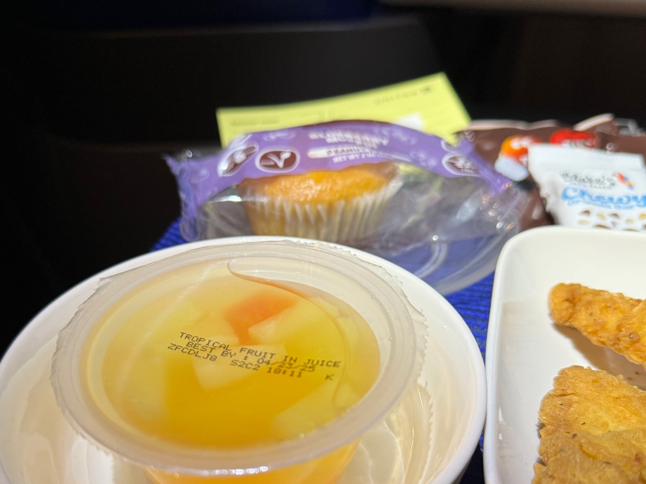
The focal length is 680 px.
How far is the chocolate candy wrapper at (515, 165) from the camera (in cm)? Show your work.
Endpoints: (457, 136), (596, 136)
True size ≈ 7.3 cm
Apparent size = 596 - 457 = 139 px
Depth = focal length × true size / apparent size = 680 × 7.3 / 139 = 35.7 cm
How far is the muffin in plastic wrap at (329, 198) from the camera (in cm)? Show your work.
Endpoints: (166, 160), (517, 232)
True size ≈ 16.6 cm
Apparent size = √((517 - 166)² + (232 - 160)²) = 358 px
Depth = focal length × true size / apparent size = 680 × 16.6 / 358 = 31.5 cm
